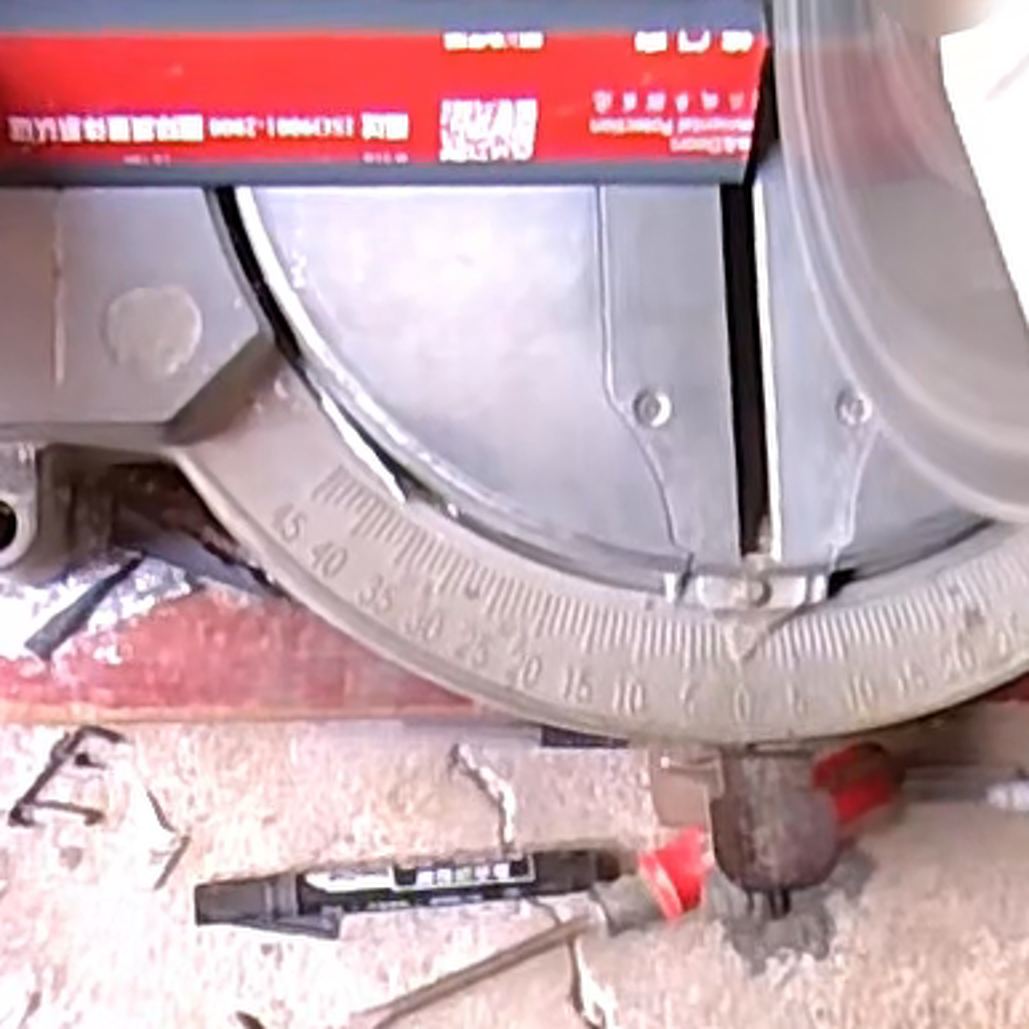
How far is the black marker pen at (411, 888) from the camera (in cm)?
47.6
